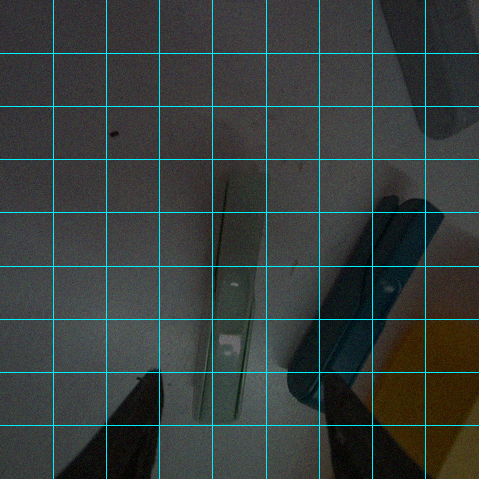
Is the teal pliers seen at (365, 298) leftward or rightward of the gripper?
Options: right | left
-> right
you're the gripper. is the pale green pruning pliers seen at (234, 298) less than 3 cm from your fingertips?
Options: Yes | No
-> No
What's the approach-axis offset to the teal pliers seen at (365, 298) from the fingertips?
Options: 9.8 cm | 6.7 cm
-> 6.7 cm
